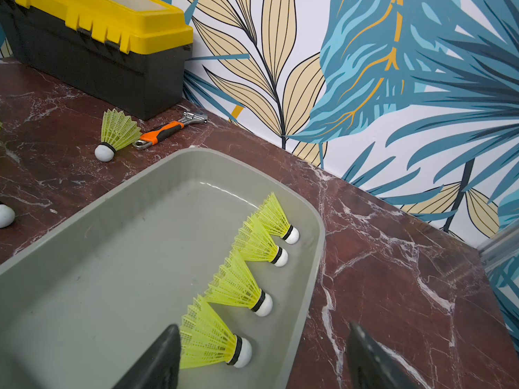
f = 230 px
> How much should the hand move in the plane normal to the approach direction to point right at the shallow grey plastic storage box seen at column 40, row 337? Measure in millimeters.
left: 214 millimeters, then down: 120 millimeters
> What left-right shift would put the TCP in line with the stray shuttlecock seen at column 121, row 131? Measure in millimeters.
left: 245 millimeters
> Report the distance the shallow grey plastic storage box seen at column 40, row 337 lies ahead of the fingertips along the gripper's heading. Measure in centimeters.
8.2 centimeters
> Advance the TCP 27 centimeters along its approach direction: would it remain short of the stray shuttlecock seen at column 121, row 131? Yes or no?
yes
